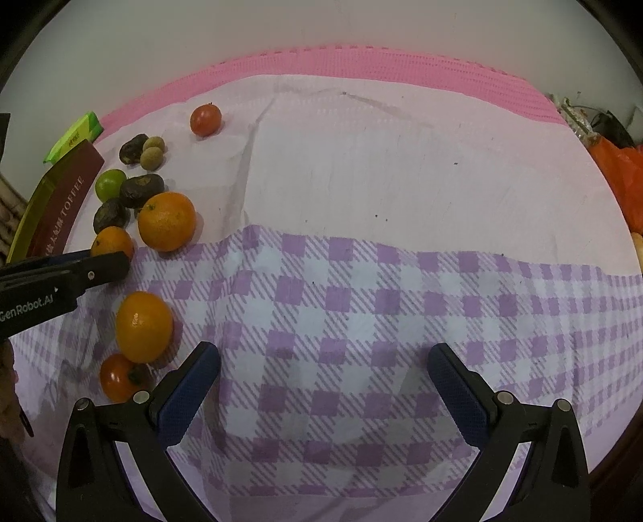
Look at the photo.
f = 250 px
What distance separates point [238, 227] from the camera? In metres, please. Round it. The depth is 0.14 metres.
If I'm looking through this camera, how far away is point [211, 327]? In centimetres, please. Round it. Maybe 12 centimetres.
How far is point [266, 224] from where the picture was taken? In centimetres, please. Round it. I'd estimate 13 centimetres.
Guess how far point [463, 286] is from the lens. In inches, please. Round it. Close to 5 inches.
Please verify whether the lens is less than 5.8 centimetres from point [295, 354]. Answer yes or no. no
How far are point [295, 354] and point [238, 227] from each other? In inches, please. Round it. Roughly 3 inches in a straight line.
